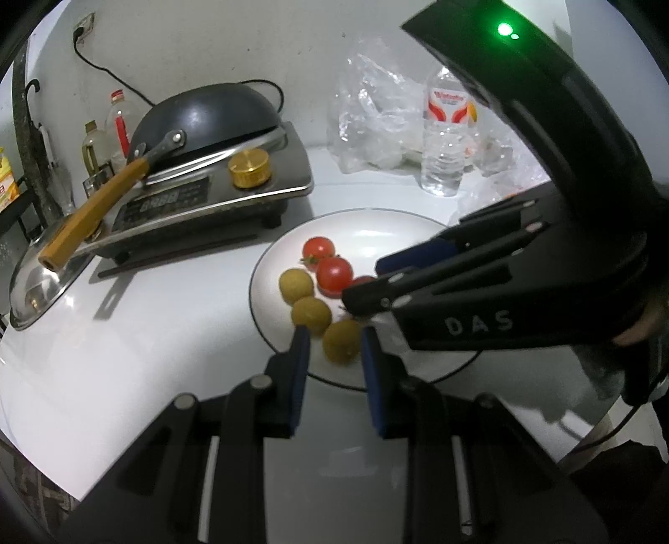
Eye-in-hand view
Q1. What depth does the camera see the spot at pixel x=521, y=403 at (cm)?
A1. The depth is 11.5 cm.

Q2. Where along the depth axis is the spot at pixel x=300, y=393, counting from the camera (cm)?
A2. 8.6 cm from the camera.

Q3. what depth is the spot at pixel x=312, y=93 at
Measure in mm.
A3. Maybe 514 mm.

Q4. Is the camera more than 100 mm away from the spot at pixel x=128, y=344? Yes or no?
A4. yes

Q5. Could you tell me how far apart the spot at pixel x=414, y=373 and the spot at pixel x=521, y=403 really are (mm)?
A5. Approximately 82 mm.

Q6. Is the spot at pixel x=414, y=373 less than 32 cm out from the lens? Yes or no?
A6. yes

